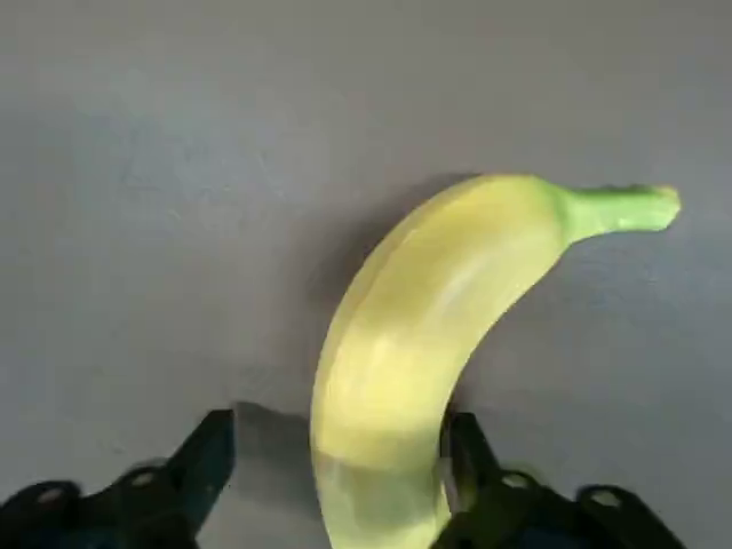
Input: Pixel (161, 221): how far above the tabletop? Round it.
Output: It's 0 cm up.
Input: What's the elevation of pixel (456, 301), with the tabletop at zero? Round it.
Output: It's 3 cm up.
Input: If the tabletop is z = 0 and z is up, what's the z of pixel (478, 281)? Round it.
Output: It's 3 cm up.
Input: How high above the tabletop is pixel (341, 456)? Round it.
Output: It's 3 cm up.
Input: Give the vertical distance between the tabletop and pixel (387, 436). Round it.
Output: Its height is 3 cm.
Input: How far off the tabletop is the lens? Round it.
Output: It's 15 cm up.
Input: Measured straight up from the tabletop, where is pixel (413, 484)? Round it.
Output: It's 3 cm up.
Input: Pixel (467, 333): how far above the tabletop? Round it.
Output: Its height is 3 cm.
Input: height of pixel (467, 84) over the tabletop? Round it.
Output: Its height is 0 cm.
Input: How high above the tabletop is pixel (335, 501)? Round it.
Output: Its height is 3 cm.
